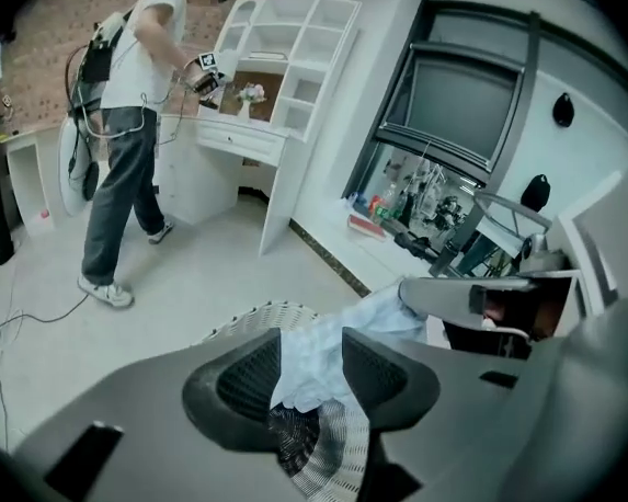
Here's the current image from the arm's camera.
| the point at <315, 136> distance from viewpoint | 109.2 cm |
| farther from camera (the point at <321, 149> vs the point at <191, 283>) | the point at <321, 149> |
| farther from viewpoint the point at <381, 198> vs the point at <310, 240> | the point at <310, 240> |
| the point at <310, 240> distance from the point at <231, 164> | 93.8 cm |
